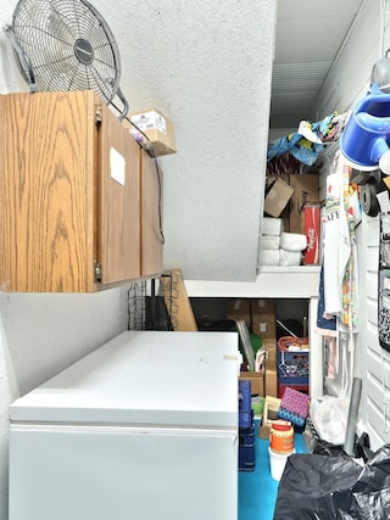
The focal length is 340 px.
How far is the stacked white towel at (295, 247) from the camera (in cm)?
292.4
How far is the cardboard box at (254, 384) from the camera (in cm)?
301.4
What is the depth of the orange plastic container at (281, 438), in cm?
225.8
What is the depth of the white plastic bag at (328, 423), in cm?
221.5
